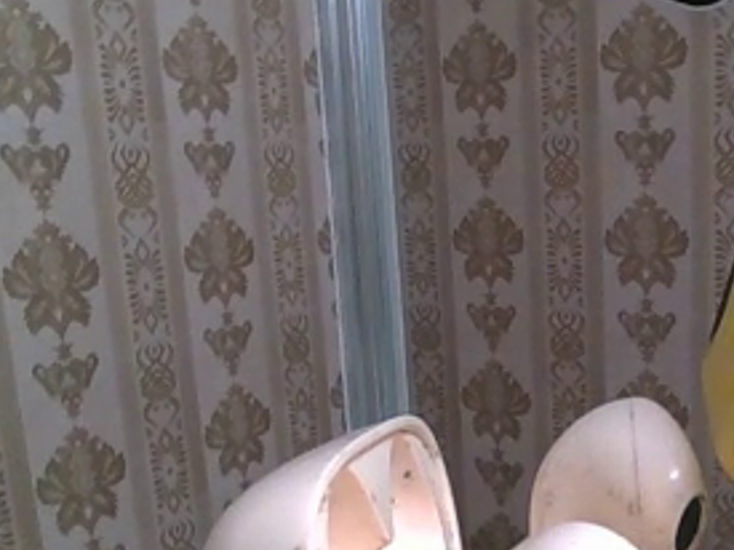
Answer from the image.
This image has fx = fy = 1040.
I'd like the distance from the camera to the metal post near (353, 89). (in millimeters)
901

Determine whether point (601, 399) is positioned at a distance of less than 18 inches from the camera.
Nope.

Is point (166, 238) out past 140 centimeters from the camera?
Nope.

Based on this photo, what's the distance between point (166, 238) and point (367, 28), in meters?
0.253

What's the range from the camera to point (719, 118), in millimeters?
726

